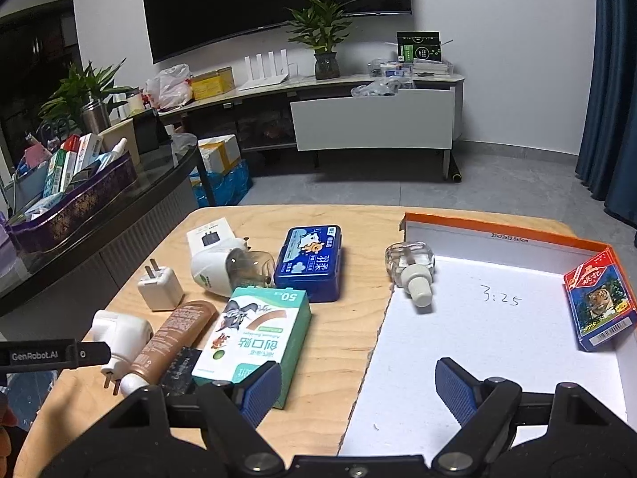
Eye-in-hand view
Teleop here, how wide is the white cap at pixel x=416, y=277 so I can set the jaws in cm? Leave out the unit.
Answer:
2.4
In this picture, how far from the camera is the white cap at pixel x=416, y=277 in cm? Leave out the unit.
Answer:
29.0
